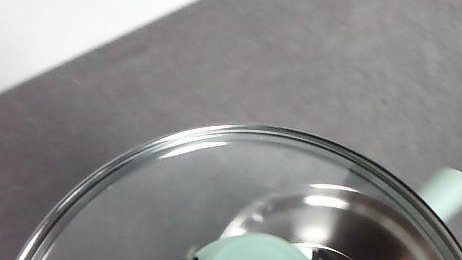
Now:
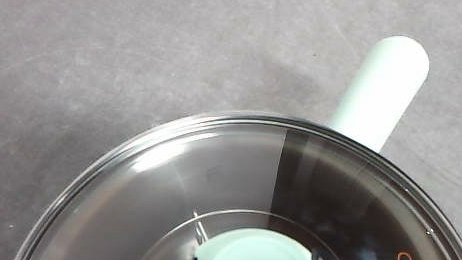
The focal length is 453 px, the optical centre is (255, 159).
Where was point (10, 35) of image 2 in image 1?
[192, 95]
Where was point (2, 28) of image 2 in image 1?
[188, 90]
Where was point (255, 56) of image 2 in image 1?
hidden
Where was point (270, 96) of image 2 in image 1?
hidden
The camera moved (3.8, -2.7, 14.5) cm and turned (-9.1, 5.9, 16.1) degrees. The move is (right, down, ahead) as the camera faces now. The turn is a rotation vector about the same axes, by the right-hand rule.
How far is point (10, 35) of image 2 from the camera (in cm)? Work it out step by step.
In image 1: (192, 95)
Lens distortion: small
Without the rotation = (192, 95) rotated by (9.1, -5.9, -16.1) degrees = (114, 46)
Shift in x = 114 - 10 = 104 px
Pixels from centre = 114 - 255 = -141 px
Depth = (focal length × move right - pixels from centre × move ahead) / shift = (453 × 3.8 - (-141) × 14.5) / 104 = (1721.4 - (-2044.5)) / 104 = 3765.9 / 104 = 36.2 cm
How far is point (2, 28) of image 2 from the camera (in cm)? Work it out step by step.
In image 1: (188, 90)
Lens distortion: small
Without the rotation = (188, 90) rotated by (9.1, -5.9, -16.1) degrees = (109, 42)
Shift in x = 109 - 2 = 107 px
Pixels from centre = 109 - 255 = -146 px
Depth = (focal length × move right - pixels from centre × move ahead) / shift = (453 × 3.8 - (-146) × 14.5) / 107 = (1721.4 - (-2117)) / 107 = 3838.4 / 107 = 35.9 cm
